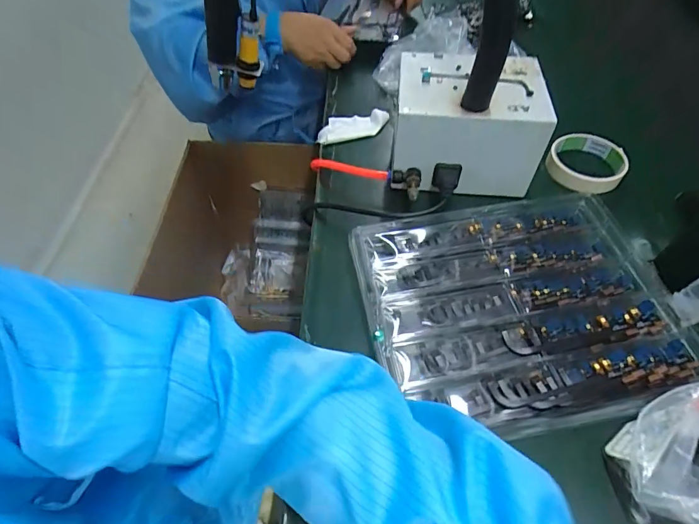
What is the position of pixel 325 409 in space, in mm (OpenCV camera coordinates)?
(-14, 86, 244)

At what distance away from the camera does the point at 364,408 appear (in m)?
0.25

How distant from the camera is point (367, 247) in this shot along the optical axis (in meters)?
0.44

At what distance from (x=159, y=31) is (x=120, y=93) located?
8.11 inches

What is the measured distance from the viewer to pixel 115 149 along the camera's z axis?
0.95 m

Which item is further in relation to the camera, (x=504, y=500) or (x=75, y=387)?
(x=504, y=500)

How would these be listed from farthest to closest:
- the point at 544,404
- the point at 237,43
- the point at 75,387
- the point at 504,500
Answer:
the point at 237,43 > the point at 544,404 > the point at 504,500 > the point at 75,387

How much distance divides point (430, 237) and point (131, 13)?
0.62 meters

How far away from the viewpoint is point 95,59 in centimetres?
78.6

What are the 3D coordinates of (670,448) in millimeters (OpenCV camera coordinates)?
(226, 131, 293)

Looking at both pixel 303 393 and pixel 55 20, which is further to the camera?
pixel 55 20

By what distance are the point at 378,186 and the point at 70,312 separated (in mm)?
352

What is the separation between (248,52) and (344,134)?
0.570 feet

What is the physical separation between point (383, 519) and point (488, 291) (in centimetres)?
23.2

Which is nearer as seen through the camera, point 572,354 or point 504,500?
point 504,500

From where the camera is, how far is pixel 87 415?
18.7 centimetres

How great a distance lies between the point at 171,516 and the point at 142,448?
0.479 ft

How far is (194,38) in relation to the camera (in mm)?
625

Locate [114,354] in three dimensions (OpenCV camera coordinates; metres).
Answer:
(-0.112, 0.044, 0.199)

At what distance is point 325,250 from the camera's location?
0.46 meters

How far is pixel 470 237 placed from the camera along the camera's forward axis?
1.420ft

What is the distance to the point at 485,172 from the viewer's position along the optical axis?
0.47 m

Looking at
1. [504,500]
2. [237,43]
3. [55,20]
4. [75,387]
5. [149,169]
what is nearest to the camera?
[75,387]
